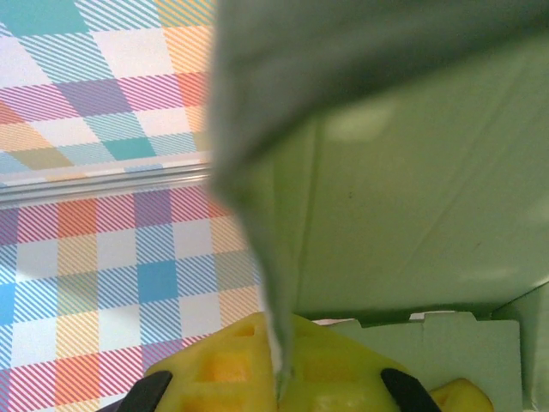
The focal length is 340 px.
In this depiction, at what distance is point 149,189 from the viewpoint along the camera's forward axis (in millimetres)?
822

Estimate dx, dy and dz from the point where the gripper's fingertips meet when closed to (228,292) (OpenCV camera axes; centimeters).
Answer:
(-9.7, 15.8, 67.4)

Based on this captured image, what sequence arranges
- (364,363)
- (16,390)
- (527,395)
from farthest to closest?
(16,390)
(527,395)
(364,363)

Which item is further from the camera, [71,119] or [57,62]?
[71,119]

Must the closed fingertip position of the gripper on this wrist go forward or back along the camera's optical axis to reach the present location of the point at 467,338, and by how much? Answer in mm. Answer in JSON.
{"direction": "forward", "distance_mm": 43}

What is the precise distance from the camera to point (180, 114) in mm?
613

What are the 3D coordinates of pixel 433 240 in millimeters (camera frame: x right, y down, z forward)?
(52, 11, 106)

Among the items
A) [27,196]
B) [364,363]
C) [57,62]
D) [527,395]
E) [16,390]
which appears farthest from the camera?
[27,196]

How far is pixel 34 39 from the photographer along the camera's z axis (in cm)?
41.4

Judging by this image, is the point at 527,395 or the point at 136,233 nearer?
the point at 527,395

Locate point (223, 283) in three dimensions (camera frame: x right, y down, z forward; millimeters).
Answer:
(-108, 175, 771)

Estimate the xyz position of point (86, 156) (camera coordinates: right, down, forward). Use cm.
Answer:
(-38.6, -10.6, 70.1)

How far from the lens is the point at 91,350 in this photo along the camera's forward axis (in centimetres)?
70.8

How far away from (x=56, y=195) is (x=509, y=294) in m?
0.887

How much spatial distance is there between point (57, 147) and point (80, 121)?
11.0 centimetres

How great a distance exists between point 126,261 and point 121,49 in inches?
18.96

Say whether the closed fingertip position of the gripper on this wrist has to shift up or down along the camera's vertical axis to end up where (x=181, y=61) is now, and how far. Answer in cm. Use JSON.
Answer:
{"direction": "up", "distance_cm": 24.6}

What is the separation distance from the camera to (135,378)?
69.9cm

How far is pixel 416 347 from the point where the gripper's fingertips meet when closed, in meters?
0.075

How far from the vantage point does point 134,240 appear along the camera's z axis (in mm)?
784

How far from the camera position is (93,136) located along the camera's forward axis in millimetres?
634

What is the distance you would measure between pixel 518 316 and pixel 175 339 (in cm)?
70.9

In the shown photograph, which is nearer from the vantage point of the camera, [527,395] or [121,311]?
[527,395]

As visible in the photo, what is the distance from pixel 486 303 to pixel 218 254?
686 millimetres

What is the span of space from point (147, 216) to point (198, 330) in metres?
0.290

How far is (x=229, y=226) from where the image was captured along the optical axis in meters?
0.813

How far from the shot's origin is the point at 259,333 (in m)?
0.079
